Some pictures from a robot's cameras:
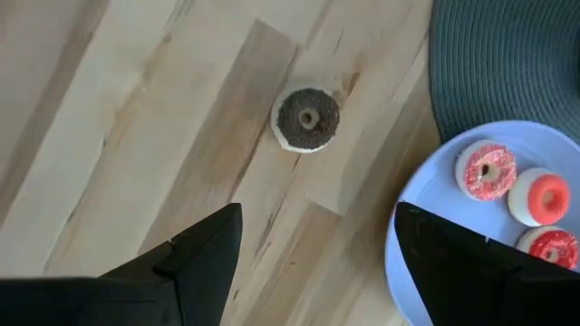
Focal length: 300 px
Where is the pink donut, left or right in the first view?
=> right
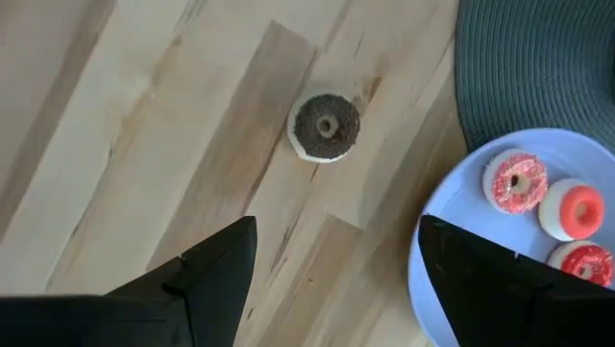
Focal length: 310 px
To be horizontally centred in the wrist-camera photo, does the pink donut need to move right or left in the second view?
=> left
